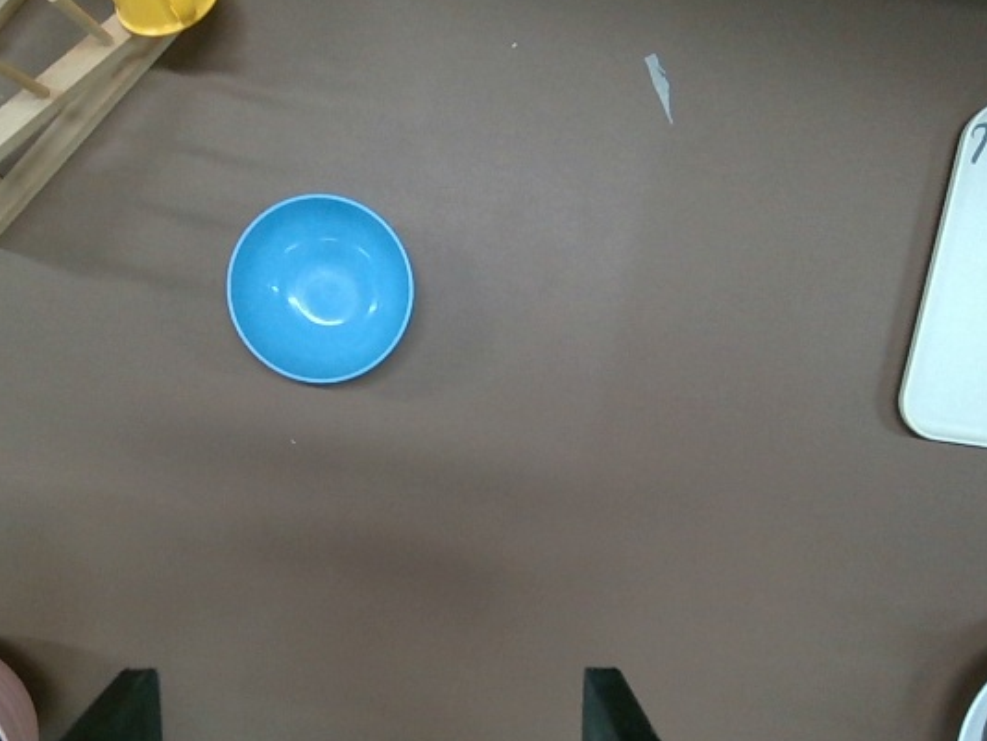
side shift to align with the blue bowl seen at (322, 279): Left: 6.5 centimeters
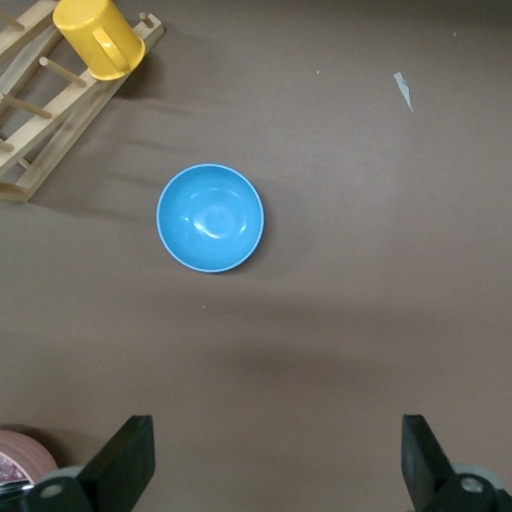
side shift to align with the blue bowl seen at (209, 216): Left: 11.9 centimeters
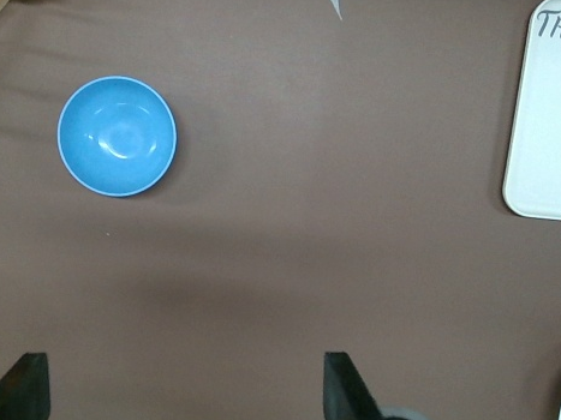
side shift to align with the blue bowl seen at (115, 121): Left: 11.2 centimeters
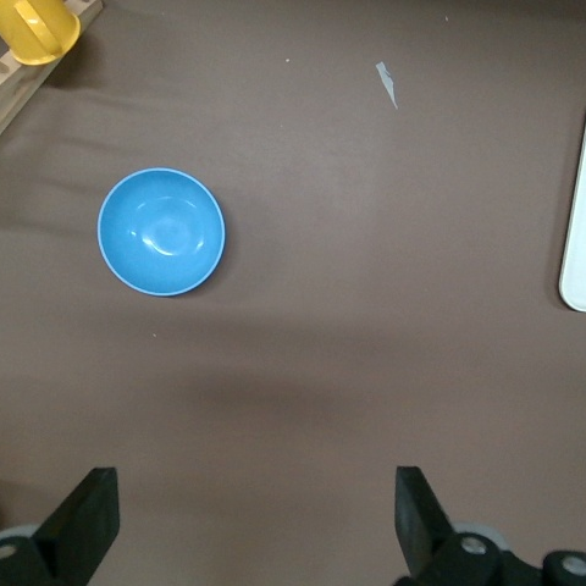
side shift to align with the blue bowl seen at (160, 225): Left: 13.5 centimeters
